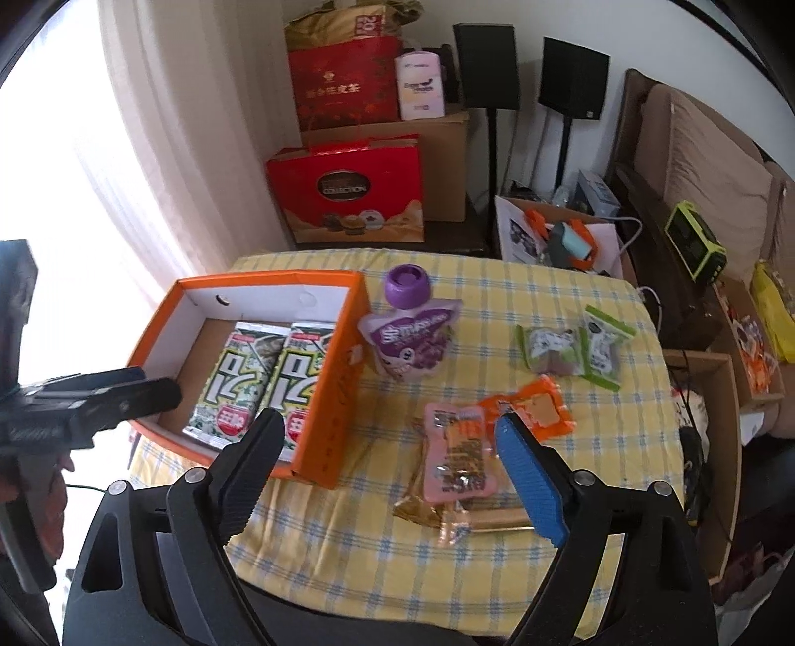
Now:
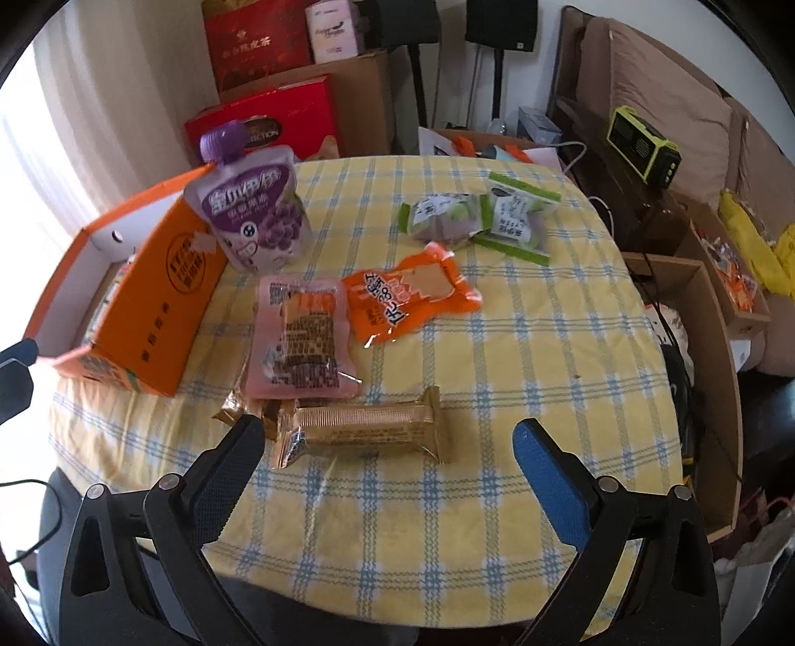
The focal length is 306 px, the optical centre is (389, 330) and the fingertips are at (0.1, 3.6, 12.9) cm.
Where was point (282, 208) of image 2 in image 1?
[437, 338]
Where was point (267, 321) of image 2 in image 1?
[434, 442]
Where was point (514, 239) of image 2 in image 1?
[598, 370]
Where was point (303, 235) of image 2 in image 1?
[445, 356]
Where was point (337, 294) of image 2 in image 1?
[482, 420]
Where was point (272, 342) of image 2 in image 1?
[439, 459]
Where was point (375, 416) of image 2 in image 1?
[515, 514]
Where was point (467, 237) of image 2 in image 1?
[571, 375]
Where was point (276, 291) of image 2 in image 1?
[439, 417]
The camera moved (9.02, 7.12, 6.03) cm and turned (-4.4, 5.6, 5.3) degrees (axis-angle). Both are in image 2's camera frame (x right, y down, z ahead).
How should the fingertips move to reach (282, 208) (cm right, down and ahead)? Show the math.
Match in image 1: (437, 338)
Lens distortion: too large to triangulate
Estimated depth: about 19.5 cm
Right of the camera: about -7.6 cm
Down from the camera: about -8.6 cm
Offset = (right, down, depth) - fingertips = (-7.6, -8.6, 19.5) - (0.1, 3.6, 12.9) = (-7.7, -12.2, 6.6) cm
Between the fingers? no
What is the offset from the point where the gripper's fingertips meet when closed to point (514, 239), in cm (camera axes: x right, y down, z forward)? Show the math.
Match in image 1: (598, 370)
Lens distortion: too large to triangulate
Estimated depth: about 21.2 cm
Right of the camera: about 9.5 cm
Down from the camera: about -6.9 cm
Offset = (right, down, depth) - fingertips = (9.5, -6.9, 21.2) - (0.1, 3.6, 12.9) = (9.4, -10.5, 8.3) cm
Between the fingers? no
